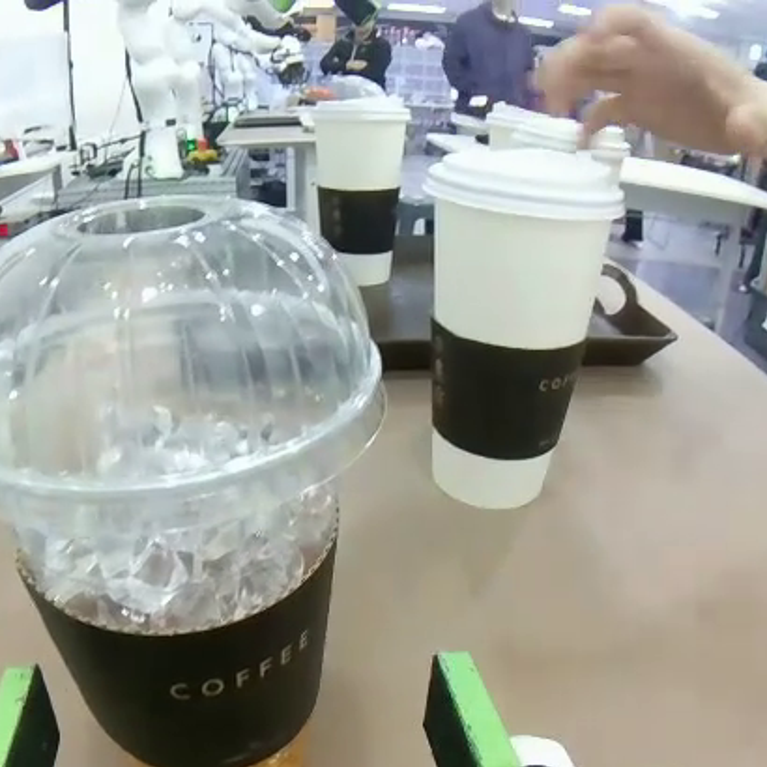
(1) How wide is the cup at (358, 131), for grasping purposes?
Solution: roughly 71 millimetres
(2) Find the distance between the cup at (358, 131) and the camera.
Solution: About 516 millimetres from the camera.
